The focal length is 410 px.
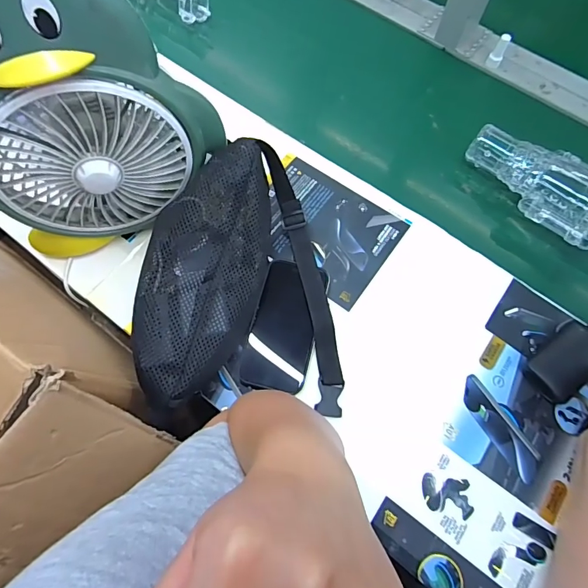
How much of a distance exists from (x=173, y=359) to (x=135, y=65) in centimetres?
26.6

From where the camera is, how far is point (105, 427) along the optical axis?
0.31 m

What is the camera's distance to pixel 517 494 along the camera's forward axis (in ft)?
1.41

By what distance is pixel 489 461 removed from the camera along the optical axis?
439 millimetres

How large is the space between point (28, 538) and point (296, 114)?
0.96 metres

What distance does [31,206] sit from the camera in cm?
42.3

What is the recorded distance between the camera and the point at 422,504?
1.401ft

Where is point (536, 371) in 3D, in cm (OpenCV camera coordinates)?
(27.1, 8.5, 46.1)

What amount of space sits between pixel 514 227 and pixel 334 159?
557 mm

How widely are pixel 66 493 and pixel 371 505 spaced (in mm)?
280

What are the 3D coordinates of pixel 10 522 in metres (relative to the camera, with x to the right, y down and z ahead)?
(-0.184, 0.147, 0.282)

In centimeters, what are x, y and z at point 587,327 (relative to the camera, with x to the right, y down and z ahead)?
(33.1, 3.7, 46.2)

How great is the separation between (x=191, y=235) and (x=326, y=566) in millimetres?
352

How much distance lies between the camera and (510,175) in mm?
526

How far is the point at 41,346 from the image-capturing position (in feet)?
1.04

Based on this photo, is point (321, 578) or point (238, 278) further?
point (238, 278)

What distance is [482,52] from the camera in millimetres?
645

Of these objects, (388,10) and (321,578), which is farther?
(388,10)

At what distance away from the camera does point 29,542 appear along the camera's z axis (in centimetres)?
29.5

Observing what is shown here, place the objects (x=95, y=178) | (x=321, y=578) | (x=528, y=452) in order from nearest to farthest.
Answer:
(x=321, y=578) → (x=95, y=178) → (x=528, y=452)

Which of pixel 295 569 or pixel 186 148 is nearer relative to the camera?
pixel 295 569

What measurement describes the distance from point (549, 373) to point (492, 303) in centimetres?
9.6

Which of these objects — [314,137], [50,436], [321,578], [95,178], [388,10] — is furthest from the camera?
[314,137]
